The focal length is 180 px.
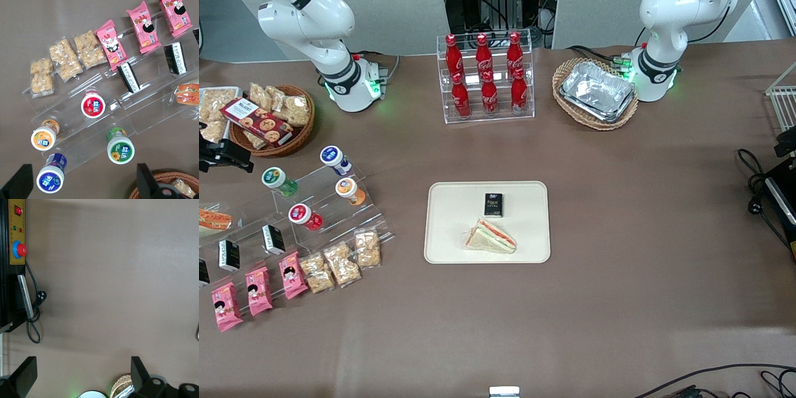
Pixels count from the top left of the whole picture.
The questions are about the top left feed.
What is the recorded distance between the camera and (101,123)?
583 mm

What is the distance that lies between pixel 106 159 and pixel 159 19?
477 mm

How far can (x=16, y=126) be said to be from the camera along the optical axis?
1.878ft

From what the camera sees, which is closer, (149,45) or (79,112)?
(149,45)

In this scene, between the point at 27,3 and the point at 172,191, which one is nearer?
the point at 172,191

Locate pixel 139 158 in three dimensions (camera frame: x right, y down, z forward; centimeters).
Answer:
(13.7, 20.5, 61.0)

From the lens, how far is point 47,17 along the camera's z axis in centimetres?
52.3

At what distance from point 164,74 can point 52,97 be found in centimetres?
36.0

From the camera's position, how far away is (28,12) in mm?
518

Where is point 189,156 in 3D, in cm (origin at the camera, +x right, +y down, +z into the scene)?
(31.7, 20.1, 61.6)

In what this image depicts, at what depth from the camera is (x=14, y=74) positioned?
1.788ft

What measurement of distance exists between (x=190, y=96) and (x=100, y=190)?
452 mm

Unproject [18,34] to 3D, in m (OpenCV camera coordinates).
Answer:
(-0.241, -0.194, 0.527)

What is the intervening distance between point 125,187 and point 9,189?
1.978 feet

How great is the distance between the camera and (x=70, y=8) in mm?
521

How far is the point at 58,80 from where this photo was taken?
1.806 ft

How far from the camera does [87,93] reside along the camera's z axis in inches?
17.40

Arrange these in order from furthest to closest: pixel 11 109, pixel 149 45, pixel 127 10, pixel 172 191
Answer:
pixel 11 109 > pixel 127 10 > pixel 149 45 > pixel 172 191

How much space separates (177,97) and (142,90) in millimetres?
158

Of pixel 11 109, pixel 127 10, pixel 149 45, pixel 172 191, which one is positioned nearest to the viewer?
pixel 172 191

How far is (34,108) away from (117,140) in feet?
1.08

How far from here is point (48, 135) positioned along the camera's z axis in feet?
1.33

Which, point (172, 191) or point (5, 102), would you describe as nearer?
point (172, 191)
